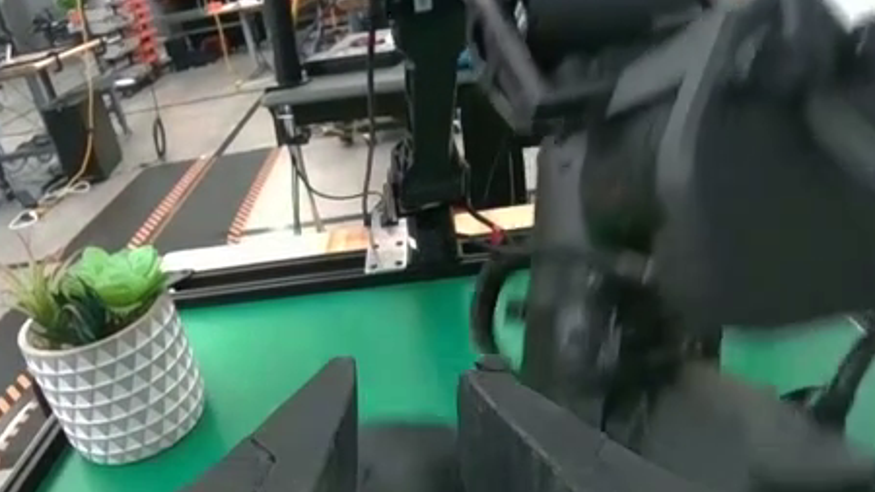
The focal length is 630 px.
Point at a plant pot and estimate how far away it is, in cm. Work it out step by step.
Location: (121, 384)
Endpoints: (50, 403), (189, 350)
Size in the image = √((189 - 50)² + (403 - 350)²) = 149 px
Real size ≈ 12.3 cm
Depth = focal length · real size / size in the image = 630 · 12.3 / 149 = 52.0 cm
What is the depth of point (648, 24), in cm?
21.3
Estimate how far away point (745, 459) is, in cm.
17.5
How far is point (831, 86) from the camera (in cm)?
14.3
